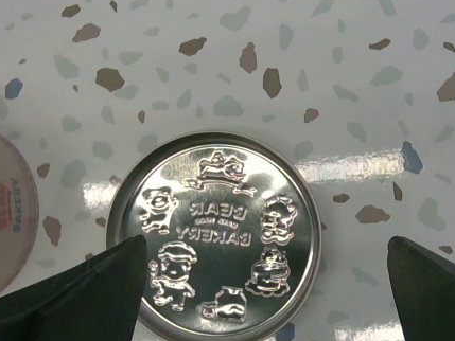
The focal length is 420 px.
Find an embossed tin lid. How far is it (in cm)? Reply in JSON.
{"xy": [225, 214], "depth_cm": 27.2}
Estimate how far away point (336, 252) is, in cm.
26.8
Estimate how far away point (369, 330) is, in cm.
26.3
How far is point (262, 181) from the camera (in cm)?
27.1
